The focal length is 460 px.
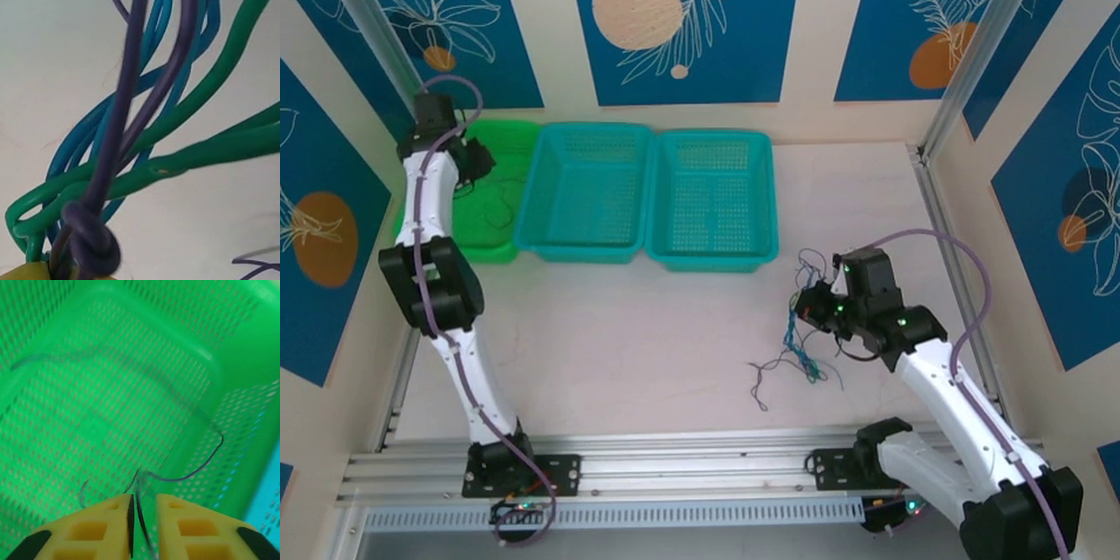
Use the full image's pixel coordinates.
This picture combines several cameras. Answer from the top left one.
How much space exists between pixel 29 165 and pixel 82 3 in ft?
0.341

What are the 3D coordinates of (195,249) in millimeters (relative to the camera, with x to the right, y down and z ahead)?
(26, 54, 238)

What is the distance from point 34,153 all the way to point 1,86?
5.2 cm

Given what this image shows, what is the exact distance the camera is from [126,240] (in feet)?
0.836

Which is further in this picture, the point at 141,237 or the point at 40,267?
the point at 141,237

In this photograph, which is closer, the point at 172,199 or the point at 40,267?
the point at 40,267

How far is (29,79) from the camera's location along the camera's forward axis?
282 mm

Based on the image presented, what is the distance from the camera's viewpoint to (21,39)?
0.934 feet

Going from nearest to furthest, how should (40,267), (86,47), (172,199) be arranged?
(40,267) → (172,199) → (86,47)

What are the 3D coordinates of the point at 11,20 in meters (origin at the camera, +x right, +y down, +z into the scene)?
(-0.083, -0.078, 0.288)

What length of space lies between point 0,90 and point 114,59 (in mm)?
87

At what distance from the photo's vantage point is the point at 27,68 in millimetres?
283

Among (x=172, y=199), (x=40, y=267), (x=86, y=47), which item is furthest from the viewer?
(x=86, y=47)

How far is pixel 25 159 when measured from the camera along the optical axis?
285 millimetres

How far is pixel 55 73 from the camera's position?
0.273 m

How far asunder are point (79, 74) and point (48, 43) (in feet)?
0.098

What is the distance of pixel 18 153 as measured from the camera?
288 mm

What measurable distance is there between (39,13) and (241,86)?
132 mm

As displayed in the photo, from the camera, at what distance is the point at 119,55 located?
9.99 inches

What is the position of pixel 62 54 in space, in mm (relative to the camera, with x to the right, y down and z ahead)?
(-46, -51, 271)

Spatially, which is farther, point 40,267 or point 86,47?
point 86,47

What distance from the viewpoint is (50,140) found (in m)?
0.276
